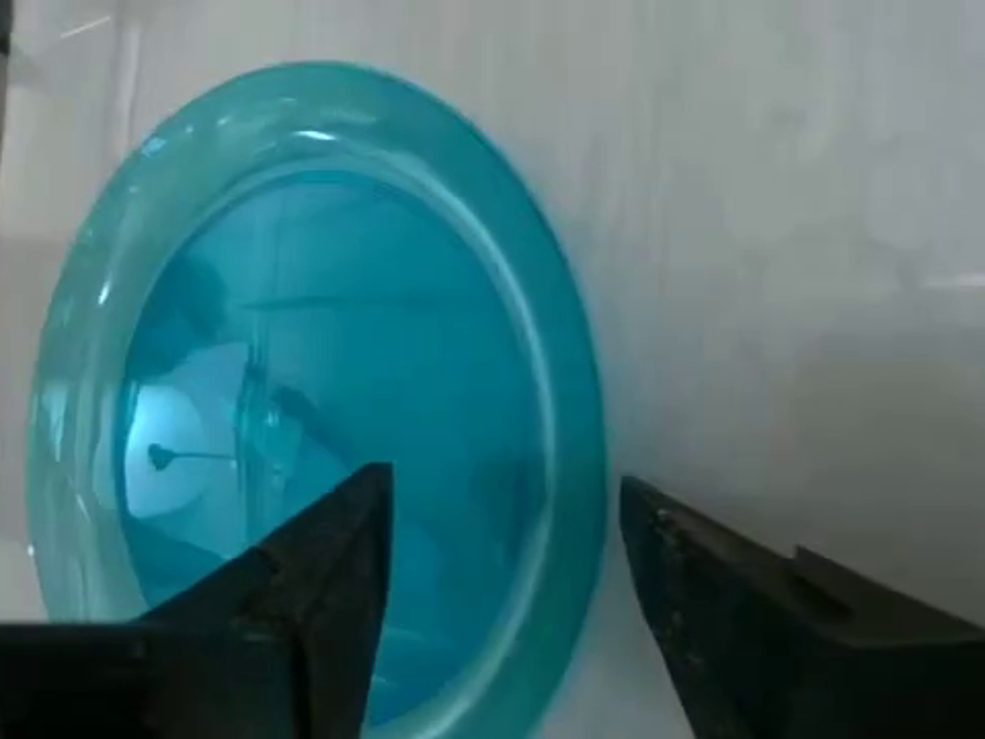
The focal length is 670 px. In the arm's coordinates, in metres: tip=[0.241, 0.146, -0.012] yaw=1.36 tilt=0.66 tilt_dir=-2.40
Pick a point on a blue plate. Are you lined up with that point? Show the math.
Blue plate: pixel (317, 319)
Where the gripper would land if lowered straight down: (502, 485)
Error right in the picture ≈ -0.041 m
Error up in the picture ≈ 0.030 m
Picture right, in the arm's axes = (cos(yaw), sin(yaw)) = (cos(1.36), sin(1.36)) = (0.209, 0.978)
Picture up, in the arm's axes = (-sin(yaw), cos(yaw)) = (-0.978, 0.209)
Move = error right × picture right + error up × picture up = -0.041 × (0.209, 0.978) + 0.030 × (-0.978, 0.209) = (-0.038, -0.034) m
Target = tip + move = (0.241, 0.146) + (-0.038, -0.034) = (0.203, 0.112) m
Distance to move = √((-0.038)² + (-0.034)²) = 0.051 m
Lined up (within 0.02 m)? 0.051 ≥ 0.02, so no
